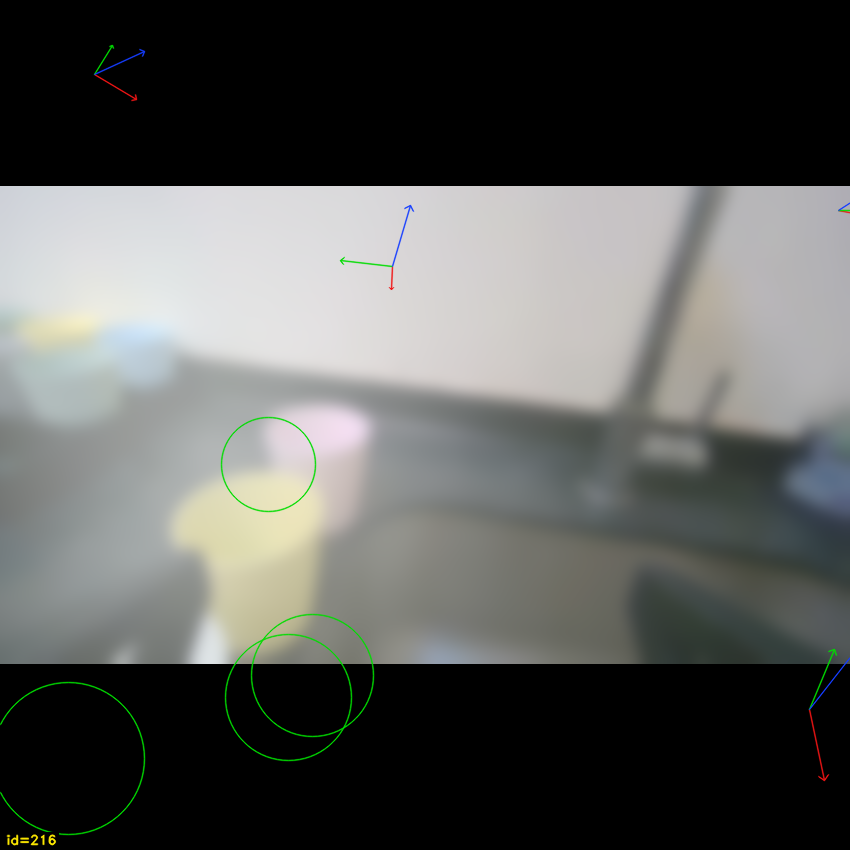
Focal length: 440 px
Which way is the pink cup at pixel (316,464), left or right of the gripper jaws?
left
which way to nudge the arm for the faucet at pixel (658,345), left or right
right
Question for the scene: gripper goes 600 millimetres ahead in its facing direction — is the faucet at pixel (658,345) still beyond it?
no
